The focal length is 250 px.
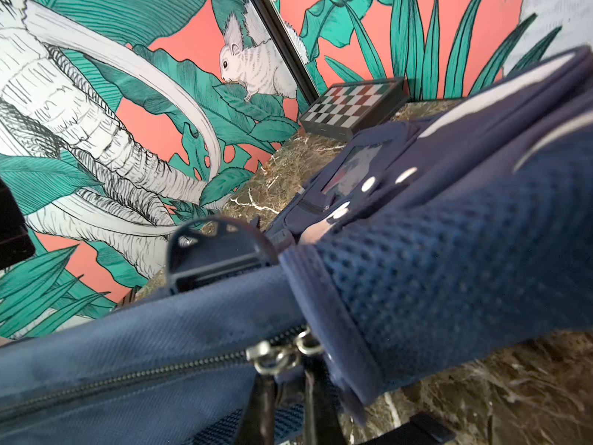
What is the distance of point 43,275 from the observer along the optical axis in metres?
0.57

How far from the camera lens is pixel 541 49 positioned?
312 millimetres

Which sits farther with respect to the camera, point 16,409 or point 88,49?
point 88,49

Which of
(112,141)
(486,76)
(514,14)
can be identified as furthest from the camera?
(112,141)

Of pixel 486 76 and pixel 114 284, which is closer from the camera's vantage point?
pixel 486 76

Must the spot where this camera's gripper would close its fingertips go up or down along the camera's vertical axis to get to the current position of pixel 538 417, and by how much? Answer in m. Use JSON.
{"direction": "down", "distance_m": 0.058}

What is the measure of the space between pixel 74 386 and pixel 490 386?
0.24 m

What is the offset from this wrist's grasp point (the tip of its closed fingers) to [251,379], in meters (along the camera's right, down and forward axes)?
(-0.014, 0.004, 0.002)

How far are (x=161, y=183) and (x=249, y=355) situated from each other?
649 mm

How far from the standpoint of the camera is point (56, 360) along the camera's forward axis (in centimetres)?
8.0

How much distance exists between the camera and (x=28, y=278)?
553mm

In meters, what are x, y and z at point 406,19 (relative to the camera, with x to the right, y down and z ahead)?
(0.169, -0.292, 0.402)

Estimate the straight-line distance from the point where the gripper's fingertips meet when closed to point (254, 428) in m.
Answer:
0.04

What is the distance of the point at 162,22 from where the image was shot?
532 millimetres

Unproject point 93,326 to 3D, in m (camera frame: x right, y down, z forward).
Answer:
(-0.070, 0.033, 0.082)

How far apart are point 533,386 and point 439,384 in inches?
2.11

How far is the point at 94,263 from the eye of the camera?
60.9cm

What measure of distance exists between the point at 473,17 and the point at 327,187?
27.2 centimetres

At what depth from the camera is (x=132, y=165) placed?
1.922 ft

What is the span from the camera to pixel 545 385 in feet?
0.53

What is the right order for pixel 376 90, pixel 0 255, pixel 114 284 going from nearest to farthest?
1. pixel 0 255
2. pixel 376 90
3. pixel 114 284

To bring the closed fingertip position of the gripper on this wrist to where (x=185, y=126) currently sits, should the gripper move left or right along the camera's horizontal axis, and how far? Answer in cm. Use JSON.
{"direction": "left", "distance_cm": 27.4}

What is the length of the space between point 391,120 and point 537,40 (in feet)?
0.60

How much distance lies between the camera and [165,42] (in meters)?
0.55

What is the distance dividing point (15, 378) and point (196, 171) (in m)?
0.63

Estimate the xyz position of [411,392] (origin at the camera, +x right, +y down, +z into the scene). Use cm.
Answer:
(8.9, 12.4, 19.7)

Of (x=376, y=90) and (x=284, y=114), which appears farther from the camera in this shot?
(x=284, y=114)
